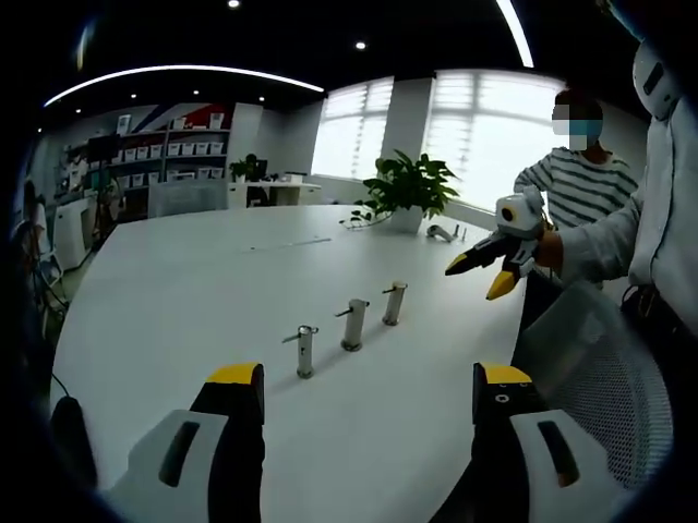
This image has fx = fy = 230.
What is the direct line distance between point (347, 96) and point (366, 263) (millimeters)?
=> 4142 millimeters
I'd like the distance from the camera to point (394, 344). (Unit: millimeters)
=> 299 millimeters
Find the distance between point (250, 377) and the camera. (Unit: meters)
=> 0.087 meters
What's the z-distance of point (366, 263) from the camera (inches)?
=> 22.7 inches
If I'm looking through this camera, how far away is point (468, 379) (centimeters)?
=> 24.5 centimeters
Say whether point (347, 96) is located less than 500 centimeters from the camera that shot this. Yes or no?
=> Yes
